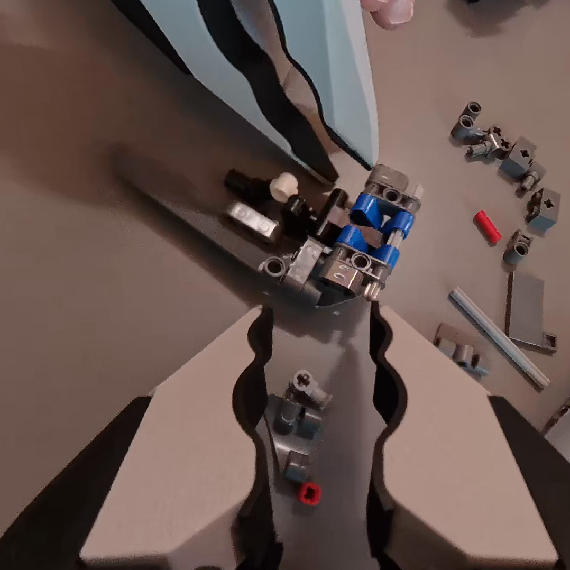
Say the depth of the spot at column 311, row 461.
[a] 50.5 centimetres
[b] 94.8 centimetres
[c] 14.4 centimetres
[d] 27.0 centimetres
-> c
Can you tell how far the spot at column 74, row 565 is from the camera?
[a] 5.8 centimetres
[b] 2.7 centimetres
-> a
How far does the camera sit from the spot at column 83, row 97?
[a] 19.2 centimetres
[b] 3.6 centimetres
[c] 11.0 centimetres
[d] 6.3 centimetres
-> a
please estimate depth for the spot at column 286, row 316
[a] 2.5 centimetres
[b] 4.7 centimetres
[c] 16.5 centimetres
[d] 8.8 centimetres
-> c
